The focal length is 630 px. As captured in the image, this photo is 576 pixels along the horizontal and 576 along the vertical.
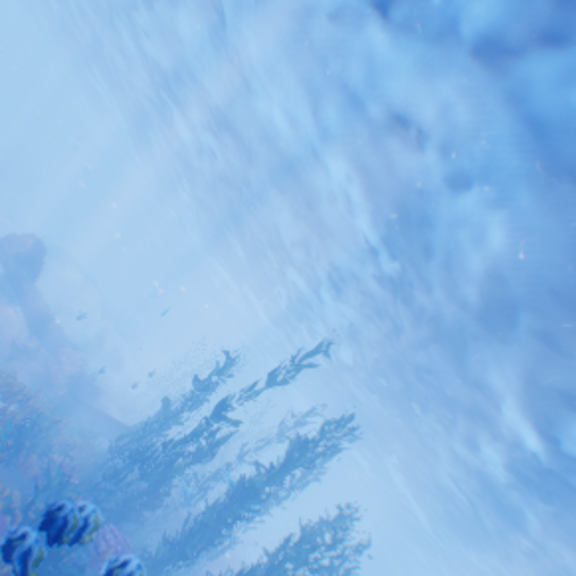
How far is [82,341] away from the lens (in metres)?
41.8

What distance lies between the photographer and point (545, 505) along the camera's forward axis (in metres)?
23.0

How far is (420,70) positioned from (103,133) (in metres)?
56.6

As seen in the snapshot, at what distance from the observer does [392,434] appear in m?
36.8

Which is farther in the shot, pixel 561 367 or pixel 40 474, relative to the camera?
pixel 561 367

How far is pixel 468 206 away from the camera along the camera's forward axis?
15.6m

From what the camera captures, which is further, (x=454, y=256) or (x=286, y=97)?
(x=286, y=97)

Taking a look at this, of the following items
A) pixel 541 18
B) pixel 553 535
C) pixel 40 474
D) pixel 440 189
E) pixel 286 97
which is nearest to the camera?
pixel 541 18

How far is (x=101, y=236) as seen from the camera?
229 feet

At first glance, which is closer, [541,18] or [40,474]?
[541,18]

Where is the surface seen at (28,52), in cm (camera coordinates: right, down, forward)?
(-3244, -2852, 7924)

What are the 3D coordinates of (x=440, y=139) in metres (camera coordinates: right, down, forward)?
(3.19, -3.09, 14.95)

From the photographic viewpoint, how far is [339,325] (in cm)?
3203

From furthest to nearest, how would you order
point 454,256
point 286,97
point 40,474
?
point 286,97
point 454,256
point 40,474

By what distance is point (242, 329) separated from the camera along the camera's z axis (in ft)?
222

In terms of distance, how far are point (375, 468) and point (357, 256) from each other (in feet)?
98.9

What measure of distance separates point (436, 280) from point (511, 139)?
6937mm

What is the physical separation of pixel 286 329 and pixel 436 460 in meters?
16.4

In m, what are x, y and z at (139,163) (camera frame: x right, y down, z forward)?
(-13.42, -10.63, 56.56)

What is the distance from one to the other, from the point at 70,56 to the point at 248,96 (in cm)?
3563

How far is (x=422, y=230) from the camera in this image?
59.9 ft

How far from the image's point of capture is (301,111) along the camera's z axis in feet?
66.7

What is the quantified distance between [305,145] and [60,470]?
43.3 ft
